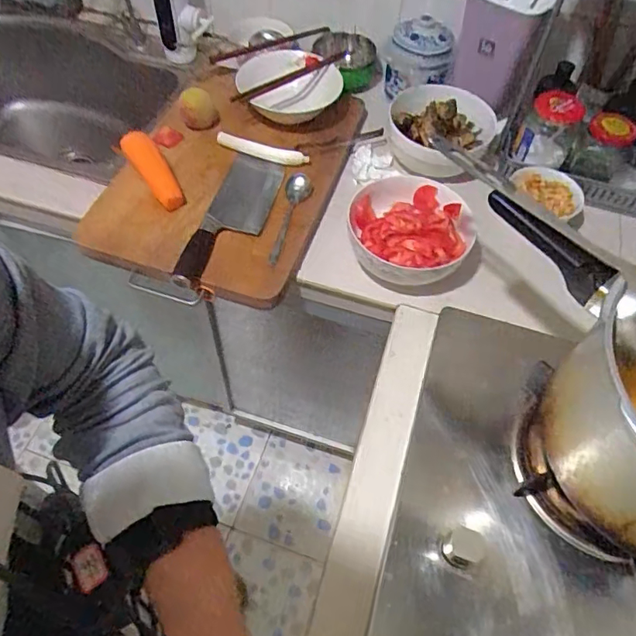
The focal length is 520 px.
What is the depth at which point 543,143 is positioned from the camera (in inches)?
33.78

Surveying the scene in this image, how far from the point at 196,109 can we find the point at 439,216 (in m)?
0.480

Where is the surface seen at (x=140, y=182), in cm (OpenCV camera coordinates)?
(-28.0, -21.4, 81.6)

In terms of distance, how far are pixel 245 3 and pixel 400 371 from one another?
2.705 ft

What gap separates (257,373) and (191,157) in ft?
1.572

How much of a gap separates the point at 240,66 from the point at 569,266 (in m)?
0.794

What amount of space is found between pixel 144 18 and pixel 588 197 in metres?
0.901

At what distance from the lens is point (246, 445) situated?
4.639 ft

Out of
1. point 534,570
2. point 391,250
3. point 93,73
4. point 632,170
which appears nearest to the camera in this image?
point 534,570

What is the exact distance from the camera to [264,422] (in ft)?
4.293

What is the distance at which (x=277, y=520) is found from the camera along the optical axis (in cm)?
132.2

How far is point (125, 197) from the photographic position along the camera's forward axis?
81.8cm

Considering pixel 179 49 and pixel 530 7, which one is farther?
pixel 179 49

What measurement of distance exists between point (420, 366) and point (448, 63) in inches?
24.46

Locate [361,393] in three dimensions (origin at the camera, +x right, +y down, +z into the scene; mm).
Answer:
(87, 151, 1048)

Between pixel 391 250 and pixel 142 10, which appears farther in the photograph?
pixel 142 10

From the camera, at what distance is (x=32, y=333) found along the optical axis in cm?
30.1

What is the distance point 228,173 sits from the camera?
0.855 meters

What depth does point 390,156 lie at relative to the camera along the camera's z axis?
88.5cm

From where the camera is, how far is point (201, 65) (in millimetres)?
976

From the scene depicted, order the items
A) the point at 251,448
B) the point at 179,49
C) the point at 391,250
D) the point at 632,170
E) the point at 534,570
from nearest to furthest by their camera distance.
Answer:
the point at 534,570 → the point at 391,250 → the point at 632,170 → the point at 179,49 → the point at 251,448

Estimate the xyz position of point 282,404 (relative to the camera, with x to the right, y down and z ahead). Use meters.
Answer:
(-0.083, 0.201, 1.207)
